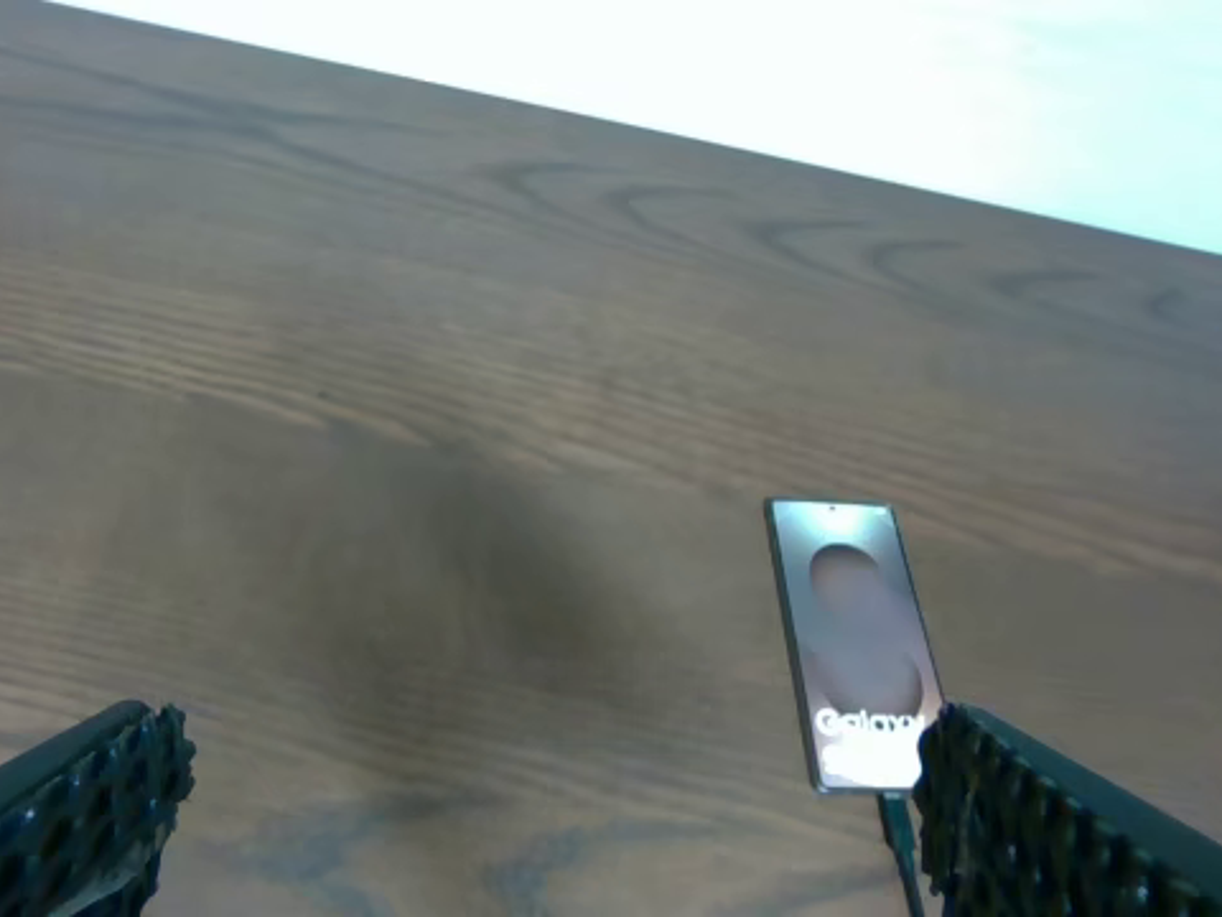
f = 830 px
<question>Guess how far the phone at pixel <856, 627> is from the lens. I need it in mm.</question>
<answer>447 millimeters</answer>
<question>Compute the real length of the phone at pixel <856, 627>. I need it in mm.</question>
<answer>161 millimeters</answer>
